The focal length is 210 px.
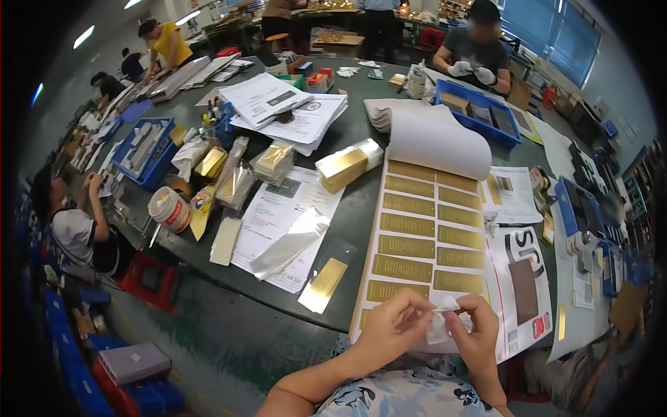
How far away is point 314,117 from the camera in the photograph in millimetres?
541

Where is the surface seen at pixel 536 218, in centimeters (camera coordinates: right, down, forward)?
(59.3, 1.6, 44.6)

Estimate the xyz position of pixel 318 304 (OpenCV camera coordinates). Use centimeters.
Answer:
(-4.6, 17.8, 39.3)

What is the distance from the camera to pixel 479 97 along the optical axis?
66.9cm

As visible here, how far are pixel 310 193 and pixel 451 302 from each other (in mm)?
391

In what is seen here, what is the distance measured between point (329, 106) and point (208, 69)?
104.2 cm

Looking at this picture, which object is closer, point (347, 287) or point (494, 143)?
point (347, 287)

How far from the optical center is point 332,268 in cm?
42.6

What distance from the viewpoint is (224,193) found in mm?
452

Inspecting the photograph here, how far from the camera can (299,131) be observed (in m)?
0.524

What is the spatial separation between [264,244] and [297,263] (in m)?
0.092

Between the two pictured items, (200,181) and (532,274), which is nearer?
(532,274)

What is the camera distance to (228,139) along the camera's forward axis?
58.7 cm

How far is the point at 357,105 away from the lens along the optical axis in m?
0.676

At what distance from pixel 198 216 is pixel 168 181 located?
16.6 cm

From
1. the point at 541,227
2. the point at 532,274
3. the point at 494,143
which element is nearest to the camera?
the point at 532,274

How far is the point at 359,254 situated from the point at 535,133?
3.304ft

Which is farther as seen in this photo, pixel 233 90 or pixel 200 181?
pixel 233 90

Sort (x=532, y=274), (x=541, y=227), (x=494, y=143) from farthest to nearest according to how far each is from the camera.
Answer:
(x=494, y=143) → (x=541, y=227) → (x=532, y=274)

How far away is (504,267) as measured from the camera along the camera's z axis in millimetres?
400

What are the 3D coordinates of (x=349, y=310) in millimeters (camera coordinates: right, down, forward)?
(14, 188, 386)

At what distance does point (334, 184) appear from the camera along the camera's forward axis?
49.5cm

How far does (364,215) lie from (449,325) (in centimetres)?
30.6
